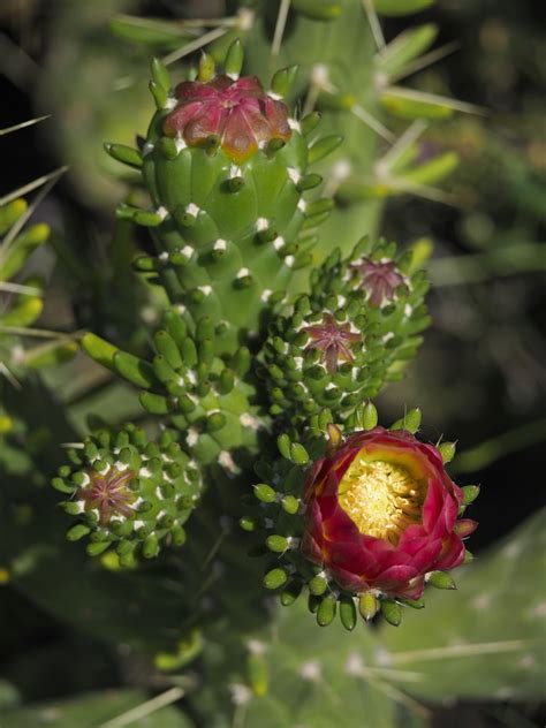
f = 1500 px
### Looking at the picture, what's the actual width of the yellow flower center? I need it in cm.
1.9 centimetres

### I'd like the distance from the camera to the magenta flower bud @ x=228, y=115. I need it in cm.
34.9 centimetres

### how long is the cactus segment @ x=228, y=196 actually, not in the image
I need it in cm.
7.3 centimetres

